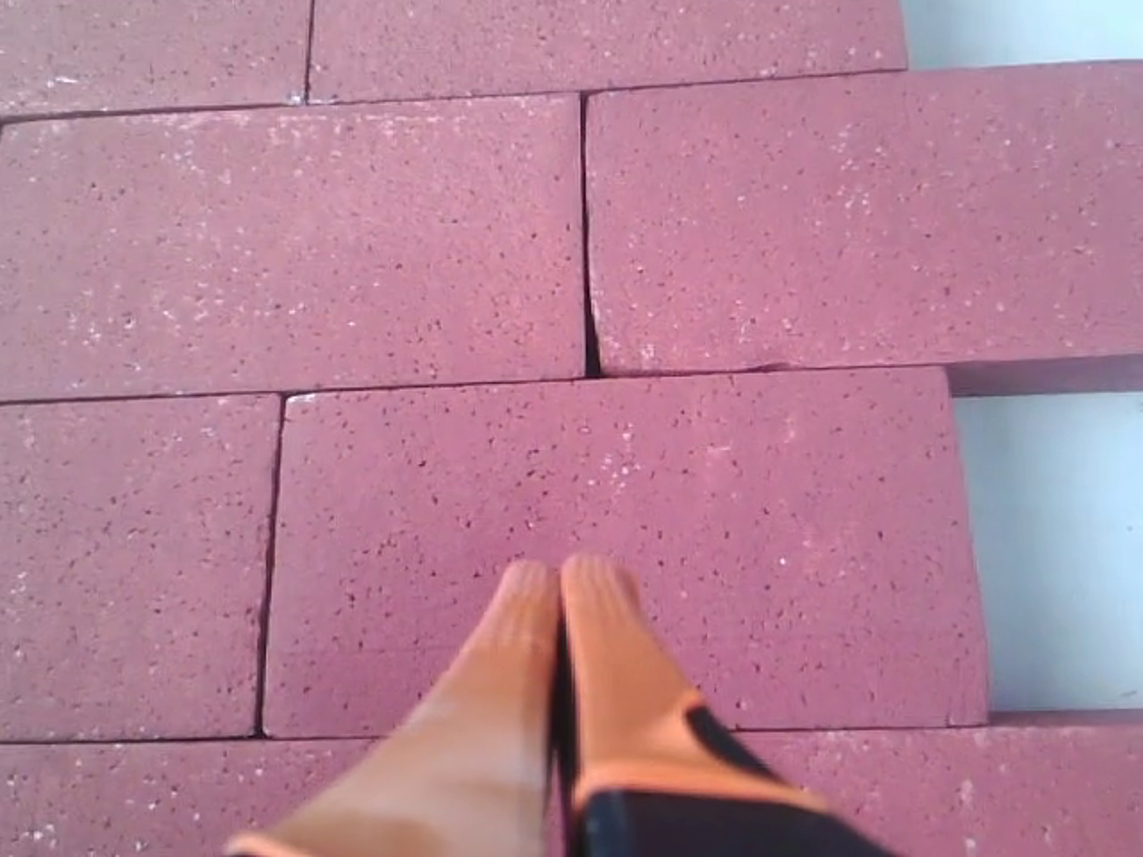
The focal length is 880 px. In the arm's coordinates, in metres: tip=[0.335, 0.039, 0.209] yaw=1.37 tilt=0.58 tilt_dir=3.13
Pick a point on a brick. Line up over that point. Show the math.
Brick: at (783, 509)
Where the gripper would land: (621, 599)
Offset right in the image ≈ 0.055 m
Offset up in the image ≈ 0.031 m
Image right, in the arm's axes = (cos(yaw), sin(yaw)) = (cos(1.37), sin(1.37)) = (0.199, 0.980)
Image up, in the arm's axes = (-sin(yaw), cos(yaw)) = (-0.980, 0.199)
Move = offset right × image right + offset up × image up = 0.055 × (0.199, 0.980) + 0.031 × (-0.980, 0.199) = (-0.019, 0.060) m
Goal = tip + move = (0.335, 0.039) + (-0.019, 0.060) = (0.316, 0.099) m
Length of the move = √((-0.019)² + 0.060²) = 0.063 m
Already lined up (within 0.02 m)? 0.063 ≥ 0.02, so no
